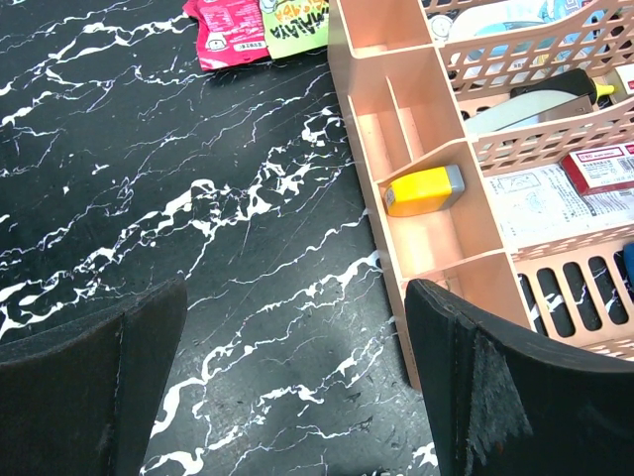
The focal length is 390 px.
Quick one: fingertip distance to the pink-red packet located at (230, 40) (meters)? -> approx. 0.322 meters
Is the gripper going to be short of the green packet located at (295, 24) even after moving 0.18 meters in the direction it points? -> yes
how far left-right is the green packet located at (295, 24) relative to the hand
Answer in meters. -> 0.008 meters left
